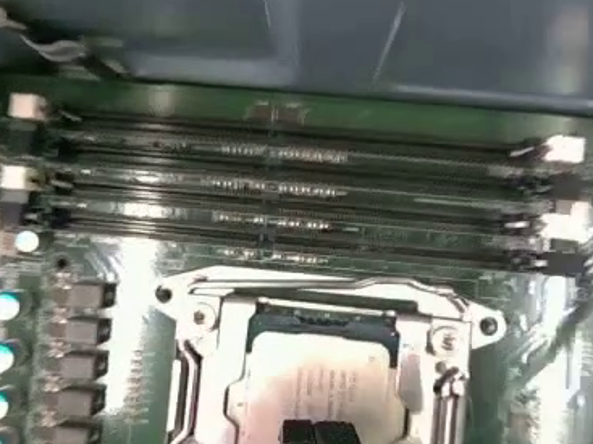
In this picture, how far from the camera is the cpu at (307, 375) (cm)?
18.0
Estimate how far from the lens the point at (472, 397) is. (Unit: cm)
18.7
Is the point at (262, 320) less than 30 centimetres from the camera?
yep
Is the point at (482, 5) less than 8.3 centimetres from the camera?
nope
Not the pixel distance, the real one: how far is the point at (327, 204) from the cpu at (307, 375) (cm)?
4.9
If I'm looking through this camera, how far away is the point at (96, 87) (cm)?
19.3
